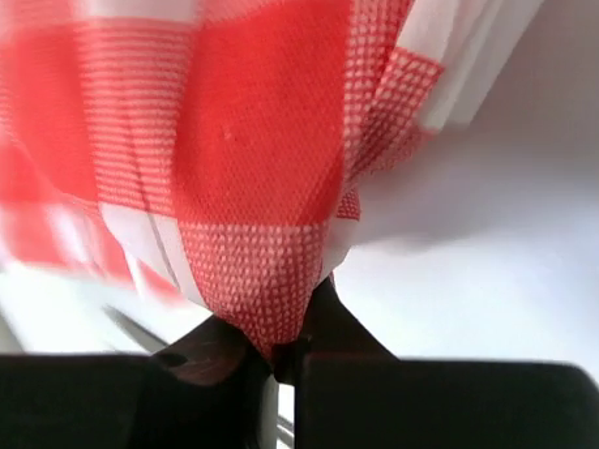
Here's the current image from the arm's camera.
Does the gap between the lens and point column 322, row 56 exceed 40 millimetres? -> yes
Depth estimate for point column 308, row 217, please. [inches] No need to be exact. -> 4 inches
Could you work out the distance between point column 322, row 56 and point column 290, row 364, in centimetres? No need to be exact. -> 6 centimetres
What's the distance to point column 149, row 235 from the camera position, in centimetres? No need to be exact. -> 11 centimetres
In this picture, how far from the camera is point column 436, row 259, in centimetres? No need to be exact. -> 18 centimetres
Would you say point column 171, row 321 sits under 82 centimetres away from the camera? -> yes
